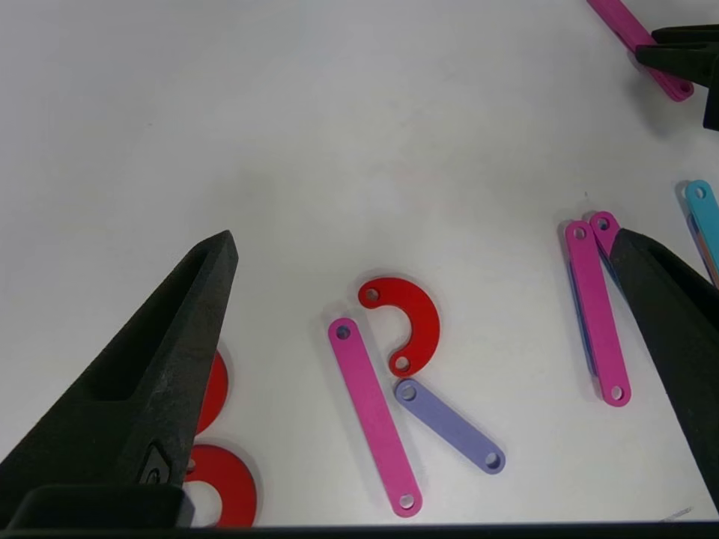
**Depth reading at the spot at pixel column 238, row 339?**
32.3 cm from the camera.

**the depth at the spot at pixel column 393, row 352?**
32.5 cm.

**distance camera the spot at pixel column 469, row 332**
It's roughly 32.9 cm from the lens.

**Guess how far the spot at pixel column 255, row 233 is from the lens.**
Estimated at 33.5 cm.

**Looking at this photo, what's the depth of the spot at pixel column 677, row 128?**
35.9 cm, roughly.

**Looking at this photo, what's the depth of the spot at pixel column 536, row 158?**
The depth is 35.1 cm.

**Need depth of the spot at pixel column 28, row 114 from the camera.**
Around 34.5 cm.

